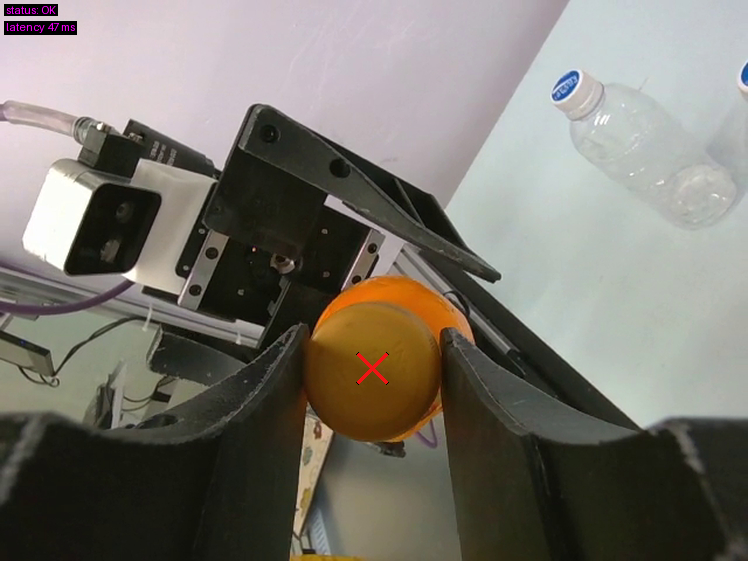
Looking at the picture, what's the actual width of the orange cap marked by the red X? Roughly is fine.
4 centimetres
